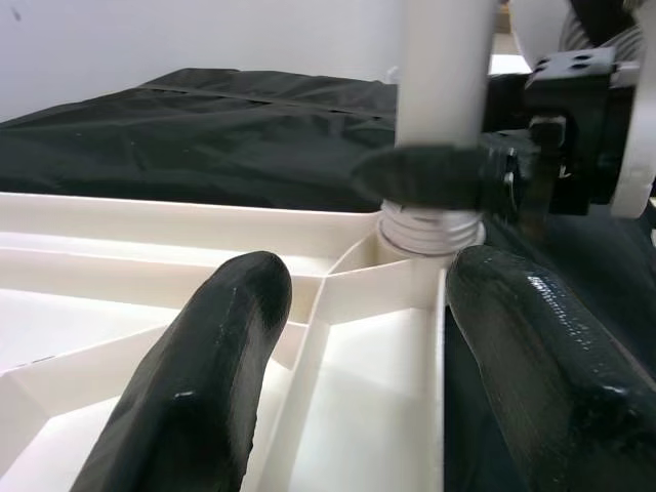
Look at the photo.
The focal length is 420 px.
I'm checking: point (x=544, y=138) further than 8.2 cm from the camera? yes
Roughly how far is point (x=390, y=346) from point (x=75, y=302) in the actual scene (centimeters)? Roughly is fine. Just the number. 17
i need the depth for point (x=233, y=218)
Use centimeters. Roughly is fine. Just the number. 24
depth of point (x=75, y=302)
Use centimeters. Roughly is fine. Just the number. 22
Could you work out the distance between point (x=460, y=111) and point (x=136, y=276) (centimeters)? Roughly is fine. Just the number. 17
